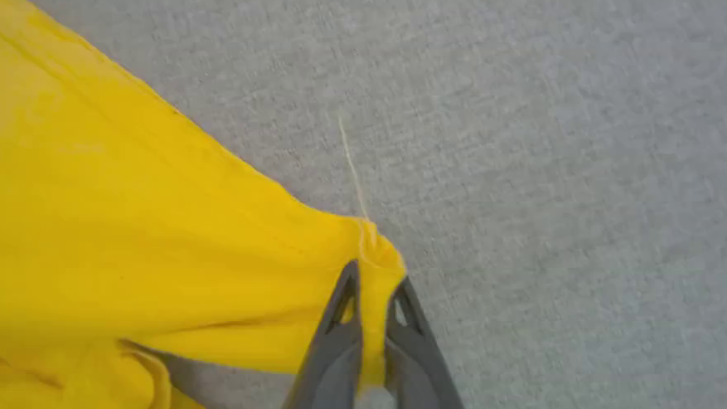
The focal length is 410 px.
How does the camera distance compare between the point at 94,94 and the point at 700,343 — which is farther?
the point at 94,94

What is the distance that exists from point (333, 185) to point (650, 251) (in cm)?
11.1

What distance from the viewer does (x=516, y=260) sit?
14.1 cm

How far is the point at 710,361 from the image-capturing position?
132 millimetres

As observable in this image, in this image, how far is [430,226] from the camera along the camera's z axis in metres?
0.14

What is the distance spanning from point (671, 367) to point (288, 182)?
14.7cm

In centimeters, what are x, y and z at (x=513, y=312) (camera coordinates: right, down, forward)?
(5.2, 3.7, 14.0)

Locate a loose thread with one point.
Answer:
[351,167]

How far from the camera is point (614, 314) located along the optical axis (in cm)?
13.6

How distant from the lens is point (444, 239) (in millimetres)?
144

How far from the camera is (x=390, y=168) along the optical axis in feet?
0.48

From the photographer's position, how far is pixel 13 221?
5.82 inches

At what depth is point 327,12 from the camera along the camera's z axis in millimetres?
156

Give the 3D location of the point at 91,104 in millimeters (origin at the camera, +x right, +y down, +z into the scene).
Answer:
(-104, -38, 155)

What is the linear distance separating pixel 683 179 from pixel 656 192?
1.0 centimetres

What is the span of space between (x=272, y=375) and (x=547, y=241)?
10.9cm
